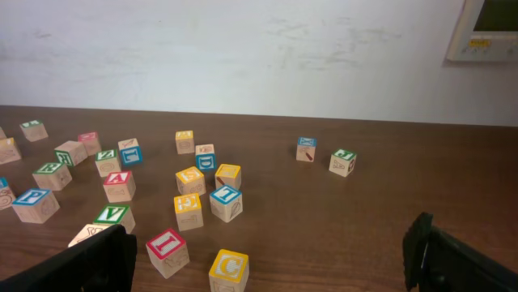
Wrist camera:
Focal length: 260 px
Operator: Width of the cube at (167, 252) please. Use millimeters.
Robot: 40
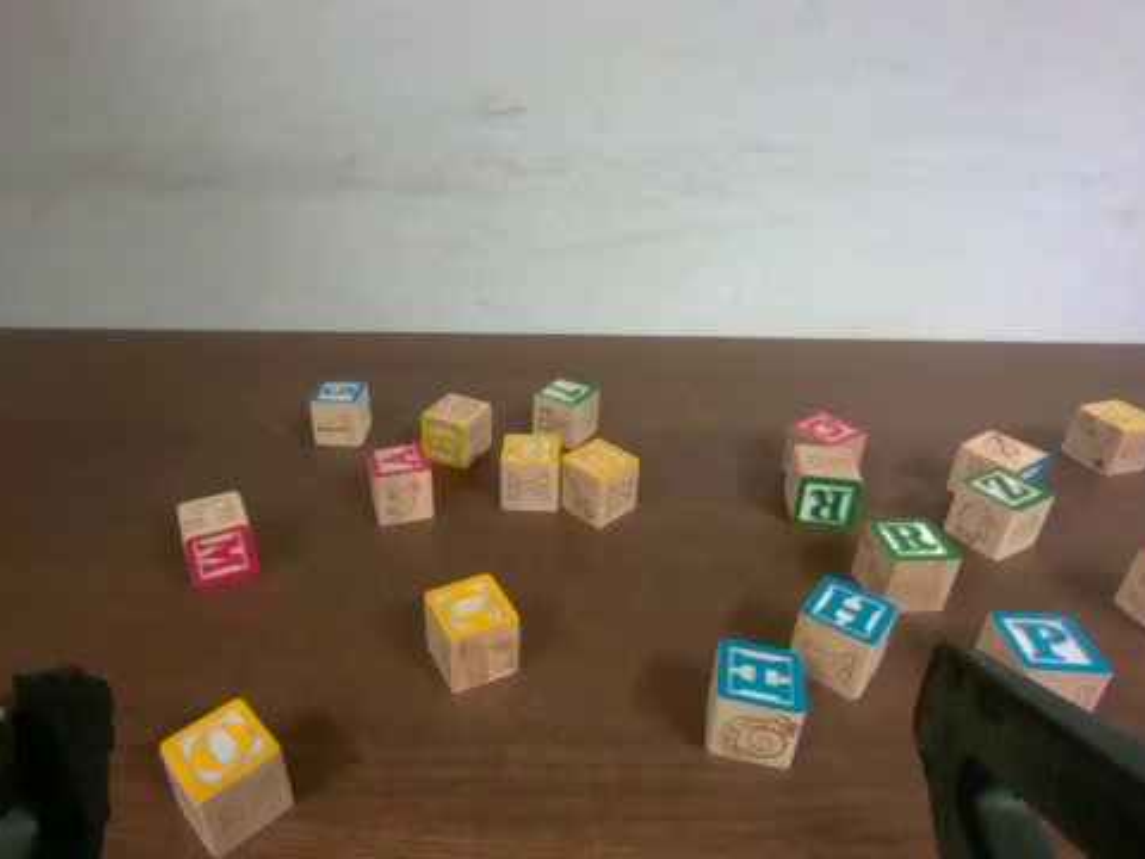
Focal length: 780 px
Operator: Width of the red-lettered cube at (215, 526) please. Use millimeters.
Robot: 30
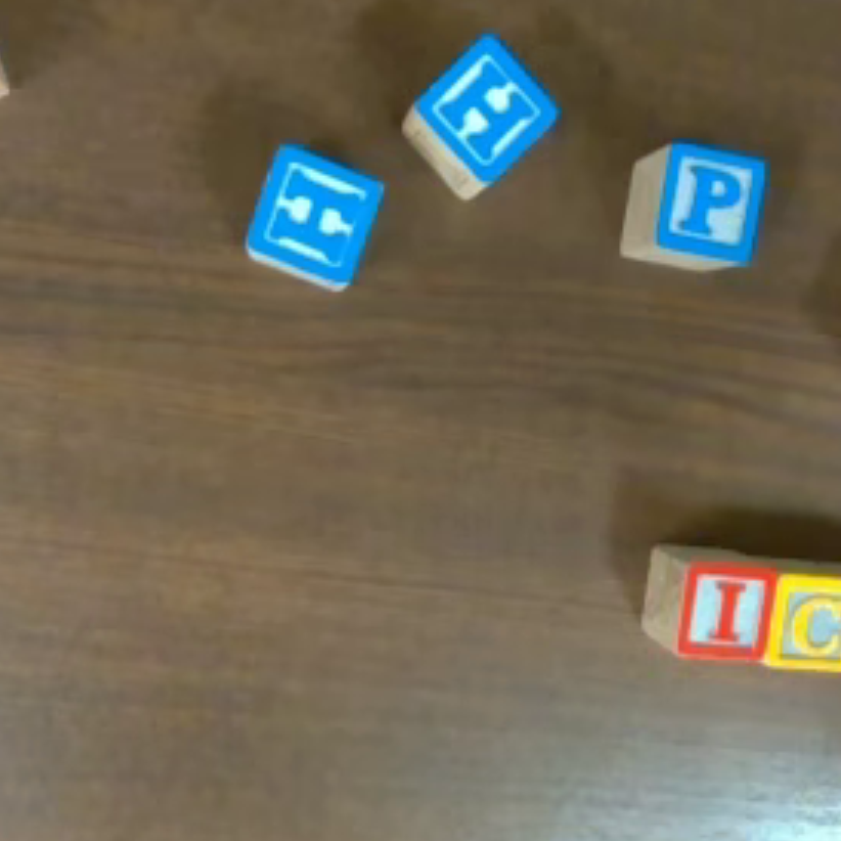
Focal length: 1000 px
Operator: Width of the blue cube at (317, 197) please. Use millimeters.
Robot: 29
